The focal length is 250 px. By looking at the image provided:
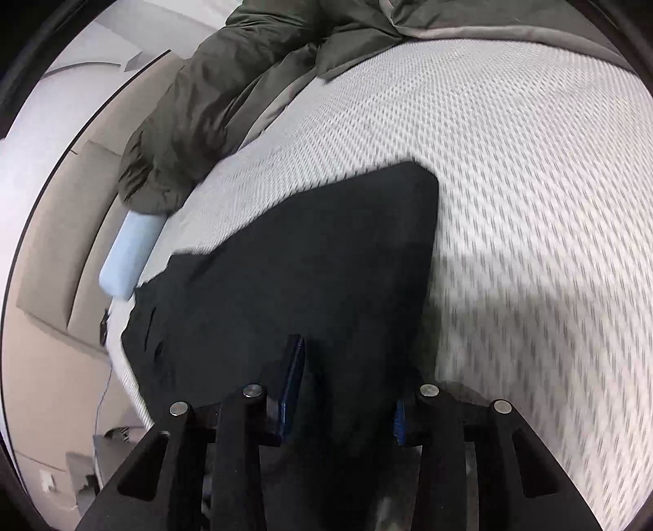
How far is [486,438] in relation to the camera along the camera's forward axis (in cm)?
5.6

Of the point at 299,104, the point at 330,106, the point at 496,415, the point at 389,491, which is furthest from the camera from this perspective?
the point at 299,104

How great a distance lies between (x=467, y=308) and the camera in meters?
0.095

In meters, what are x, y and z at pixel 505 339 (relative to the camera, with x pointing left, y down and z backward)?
(-0.066, 0.023, -0.080)

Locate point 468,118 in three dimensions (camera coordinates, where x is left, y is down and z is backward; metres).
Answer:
(-0.100, -0.121, -0.141)

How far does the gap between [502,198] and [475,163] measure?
34mm

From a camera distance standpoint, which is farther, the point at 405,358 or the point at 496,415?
the point at 405,358

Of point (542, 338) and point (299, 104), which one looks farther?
point (299, 104)

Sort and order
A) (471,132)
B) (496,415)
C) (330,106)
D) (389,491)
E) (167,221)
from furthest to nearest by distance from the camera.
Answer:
(167,221), (330,106), (471,132), (389,491), (496,415)

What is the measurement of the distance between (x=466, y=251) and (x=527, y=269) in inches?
1.21

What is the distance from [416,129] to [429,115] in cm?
2.1

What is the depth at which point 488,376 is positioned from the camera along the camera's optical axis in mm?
78

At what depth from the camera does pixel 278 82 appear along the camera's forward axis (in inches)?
17.10

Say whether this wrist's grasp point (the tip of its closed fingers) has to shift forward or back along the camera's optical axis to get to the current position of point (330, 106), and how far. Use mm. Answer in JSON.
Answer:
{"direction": "forward", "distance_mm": 174}

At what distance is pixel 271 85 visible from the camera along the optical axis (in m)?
0.436

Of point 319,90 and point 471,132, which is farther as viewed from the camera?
point 319,90

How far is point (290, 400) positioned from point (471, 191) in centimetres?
13.3

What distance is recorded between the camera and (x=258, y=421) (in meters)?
0.067

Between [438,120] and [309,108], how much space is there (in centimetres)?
28.4

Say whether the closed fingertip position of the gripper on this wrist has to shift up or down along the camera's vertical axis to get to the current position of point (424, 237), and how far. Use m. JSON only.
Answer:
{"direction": "up", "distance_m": 0.057}

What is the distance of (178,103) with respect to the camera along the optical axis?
16.62 inches

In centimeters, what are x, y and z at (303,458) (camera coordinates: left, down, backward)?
(1.4, 8.2, -9.4)

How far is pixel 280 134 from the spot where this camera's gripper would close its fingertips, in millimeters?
388

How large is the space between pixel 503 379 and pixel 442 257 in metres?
0.063

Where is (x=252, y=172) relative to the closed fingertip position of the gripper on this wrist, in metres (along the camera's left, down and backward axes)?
(0.134, -0.209, -0.235)

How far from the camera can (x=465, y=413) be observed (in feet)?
0.210

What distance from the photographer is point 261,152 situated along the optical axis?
387 mm
